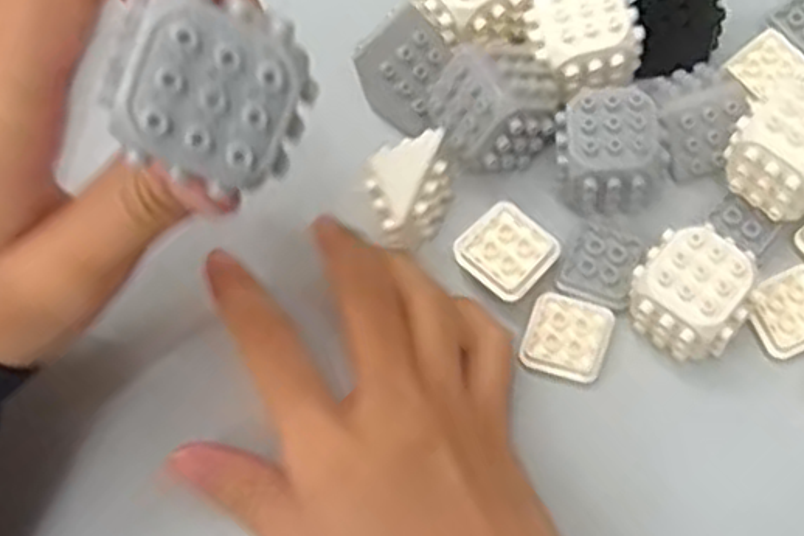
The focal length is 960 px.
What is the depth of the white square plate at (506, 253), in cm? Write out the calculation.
Opposite edges: (470, 225), (539, 282)
True size ≈ 3.0 cm
Size in the image = √((539 − 470)² + (282 − 225)²) = 89 px
Depth = focal length × true size / size in the image = 960 × 3.0 / 89 = 32.4 cm
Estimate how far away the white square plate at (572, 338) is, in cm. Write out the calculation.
Opposite edges: (525, 327), (607, 351)
True size ≈ 2.9 cm
Size in the image = √((607 − 525)² + (351 − 327)²) = 85 px
Depth = focal length × true size / size in the image = 960 × 2.9 / 85 = 32.8 cm
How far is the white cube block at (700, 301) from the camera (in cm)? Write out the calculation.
Opposite edges: (731, 239), (652, 346)
True size ≈ 4.3 cm
Size in the image = √((731 − 652)² + (346 − 239)²) = 133 px
Depth = focal length × true size / size in the image = 960 × 4.3 / 133 = 31.0 cm
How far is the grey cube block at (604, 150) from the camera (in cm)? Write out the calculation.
Opposite edges: (609, 87), (609, 214)
True size ≈ 4.3 cm
Size in the image = 214 − 87 = 127 px
Depth = focal length × true size / size in the image = 960 × 4.3 / 127 = 32.5 cm
